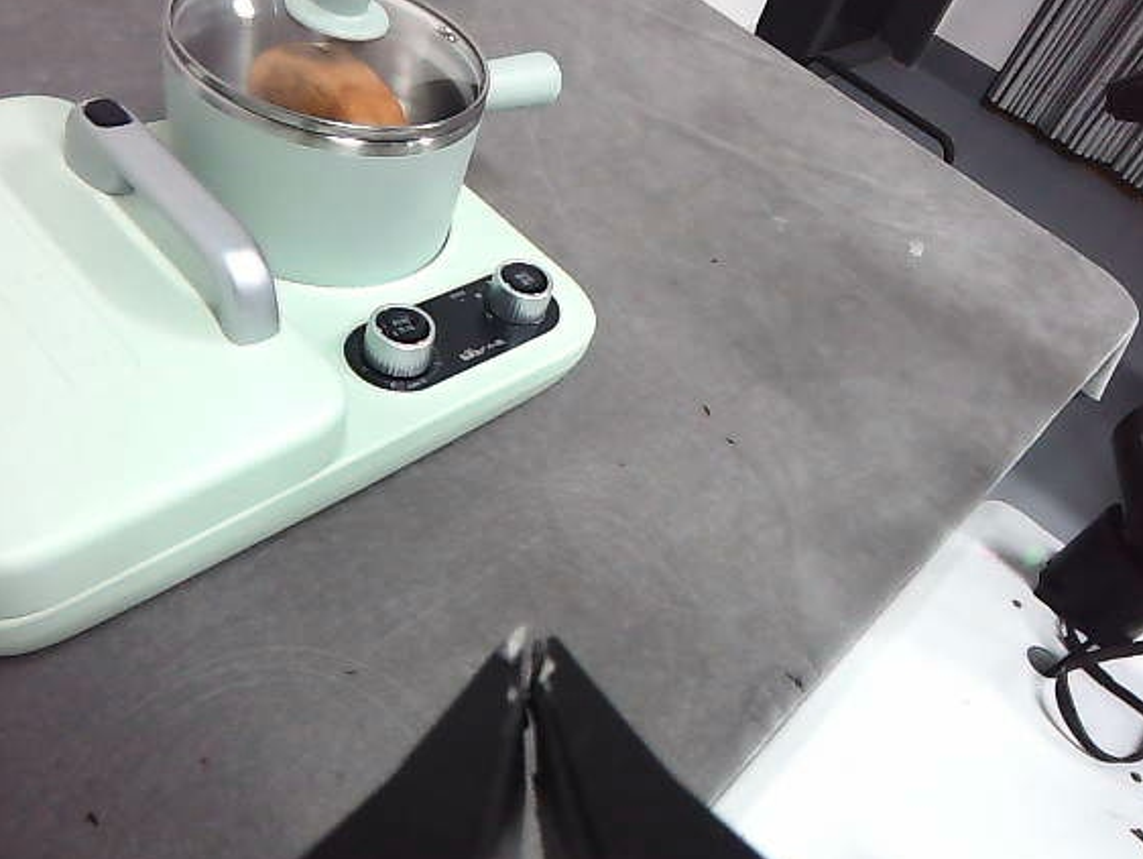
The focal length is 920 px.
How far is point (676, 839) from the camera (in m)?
0.076
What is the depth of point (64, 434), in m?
0.340
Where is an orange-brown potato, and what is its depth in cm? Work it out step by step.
Location: (314, 80)
Edges: (253, 65), (394, 96)
Size in pixels = √((394 - 253)² + (96 - 65)²) = 144 px
Actual size ≈ 6.9 cm
Distance = focal length · actual size / size in pixels = 920 · 6.9 / 144 = 44.1 cm
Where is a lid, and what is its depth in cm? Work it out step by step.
Location: (263, 31)
Edges: (167, 46), (478, 53)
Size in pixels = √((478 - 167)² + (53 - 46)²) = 311 px
Actual size ≈ 15.6 cm
Distance = focal length · actual size / size in pixels = 920 · 15.6 / 311 = 46.1 cm
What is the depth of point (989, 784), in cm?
46.9
